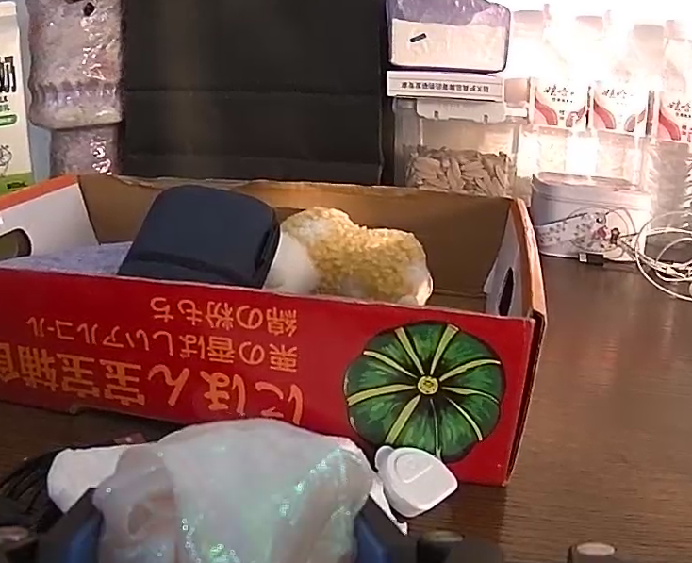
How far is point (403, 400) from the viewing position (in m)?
0.258

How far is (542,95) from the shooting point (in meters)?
0.648

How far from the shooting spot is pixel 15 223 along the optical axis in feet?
1.417

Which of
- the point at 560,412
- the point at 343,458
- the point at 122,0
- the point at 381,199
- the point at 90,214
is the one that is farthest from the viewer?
the point at 122,0

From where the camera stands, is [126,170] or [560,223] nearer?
[560,223]

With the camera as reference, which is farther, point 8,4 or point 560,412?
point 8,4

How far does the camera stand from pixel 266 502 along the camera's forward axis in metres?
0.112

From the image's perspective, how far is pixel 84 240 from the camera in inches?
19.98

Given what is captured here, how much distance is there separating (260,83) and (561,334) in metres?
0.366

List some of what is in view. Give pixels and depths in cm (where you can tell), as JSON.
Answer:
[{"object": "yellow plush toy", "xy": [355, 251], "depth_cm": 40.1}, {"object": "dark pouch", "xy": [200, 246], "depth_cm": 34.0}, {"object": "clear iridescent plastic bag", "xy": [225, 556]}]

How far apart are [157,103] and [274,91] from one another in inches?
4.76

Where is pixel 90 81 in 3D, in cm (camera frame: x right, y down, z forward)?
(-25.1, -20.7, 65.7)

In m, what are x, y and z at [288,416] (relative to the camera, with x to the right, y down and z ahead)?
(-0.022, 0.053, 0.271)

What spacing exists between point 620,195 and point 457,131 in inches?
6.10

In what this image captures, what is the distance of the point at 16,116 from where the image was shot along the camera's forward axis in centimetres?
64.4

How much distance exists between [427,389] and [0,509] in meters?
0.157

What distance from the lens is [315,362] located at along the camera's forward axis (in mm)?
261

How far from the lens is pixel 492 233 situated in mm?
460
